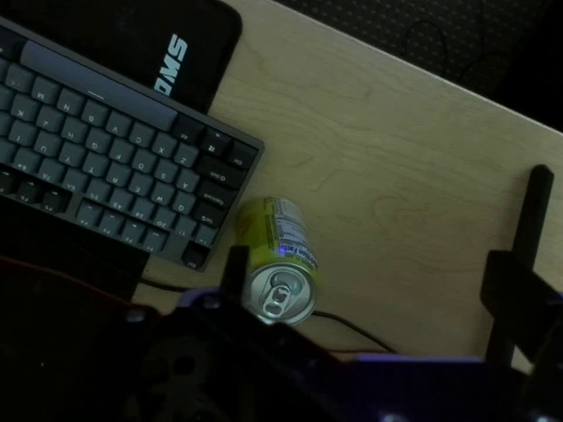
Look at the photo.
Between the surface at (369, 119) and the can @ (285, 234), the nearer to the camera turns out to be the can @ (285, 234).
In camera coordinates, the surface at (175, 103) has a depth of 363 millimeters.
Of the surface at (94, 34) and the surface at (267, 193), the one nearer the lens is the surface at (94, 34).
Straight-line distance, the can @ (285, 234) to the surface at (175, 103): 147 millimeters.
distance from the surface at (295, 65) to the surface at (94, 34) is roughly 166 millimeters
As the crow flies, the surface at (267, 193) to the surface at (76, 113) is 174 millimeters.
